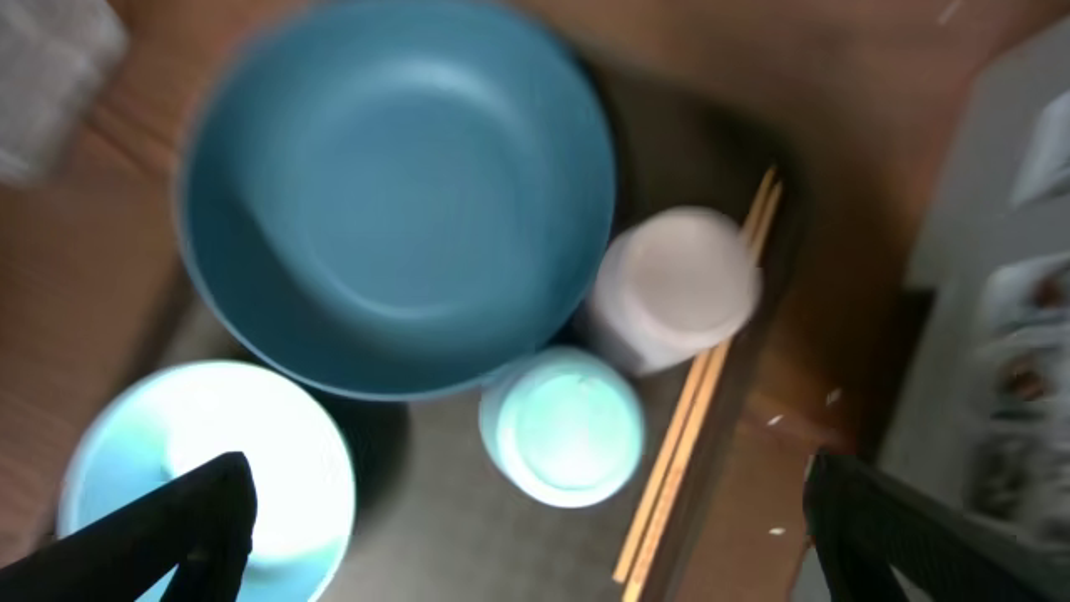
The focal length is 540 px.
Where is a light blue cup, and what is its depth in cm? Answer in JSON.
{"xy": [562, 425], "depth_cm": 20.9}
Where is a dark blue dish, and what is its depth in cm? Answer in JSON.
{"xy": [393, 199], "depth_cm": 30.1}
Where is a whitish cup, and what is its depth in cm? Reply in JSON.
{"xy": [679, 286], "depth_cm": 21.9}
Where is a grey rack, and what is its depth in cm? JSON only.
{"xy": [1020, 301], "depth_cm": 24.5}
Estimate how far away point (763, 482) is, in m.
0.296
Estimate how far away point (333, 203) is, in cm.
29.7
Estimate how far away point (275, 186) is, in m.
0.289
